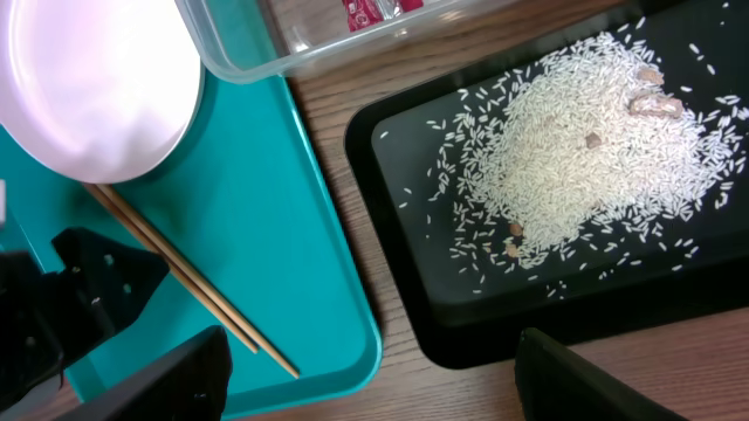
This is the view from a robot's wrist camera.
How far would my fingertips travel in a straight line to get to the black tray at (469, 323)?
Answer:
216 mm
In this wrist-cam shot, is the teal tray at (232, 198) on the left or the right side of the fingers?
Answer:
left
How much reach is still needed along the approach axis to get level with the teal tray at (232, 198)?
Answer:
202 mm
